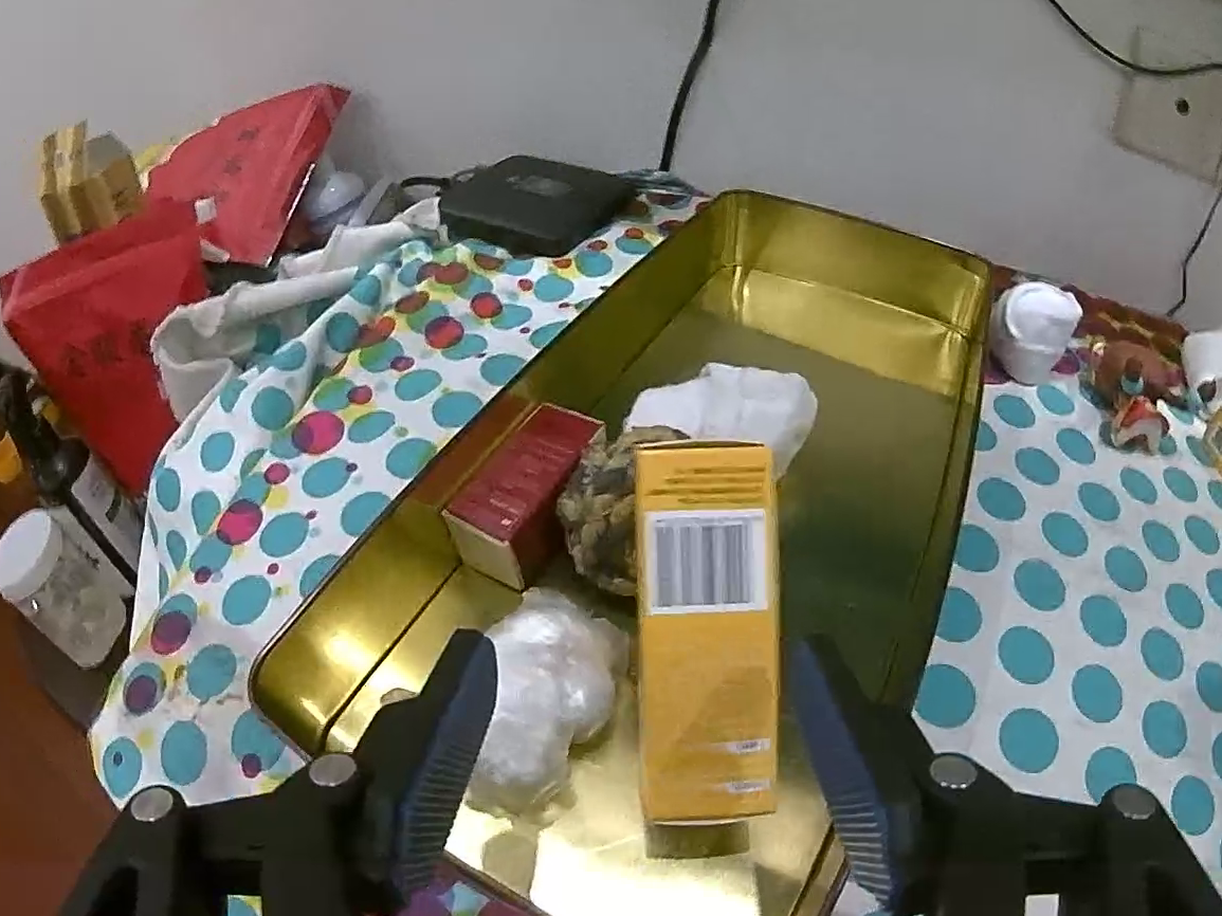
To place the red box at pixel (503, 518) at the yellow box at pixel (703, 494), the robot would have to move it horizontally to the right in the image.
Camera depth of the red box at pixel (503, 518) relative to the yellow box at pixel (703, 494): farther.
